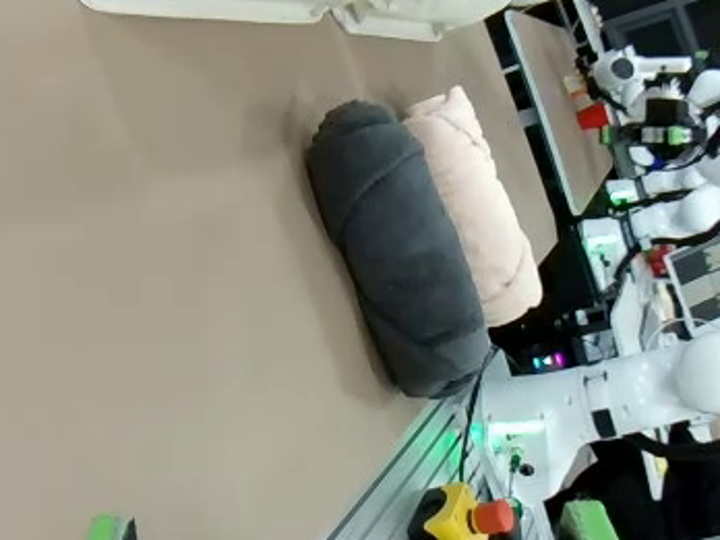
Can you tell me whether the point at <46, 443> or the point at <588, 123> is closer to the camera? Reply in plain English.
Should be the point at <46, 443>.
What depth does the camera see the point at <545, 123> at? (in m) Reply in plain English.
Close to 1.943 m.
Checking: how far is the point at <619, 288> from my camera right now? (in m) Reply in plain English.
About 2.154 m.
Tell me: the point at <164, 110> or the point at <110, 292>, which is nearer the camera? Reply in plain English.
The closer one is the point at <110, 292>.
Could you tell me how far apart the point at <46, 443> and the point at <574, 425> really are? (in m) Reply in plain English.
Around 0.853 m.
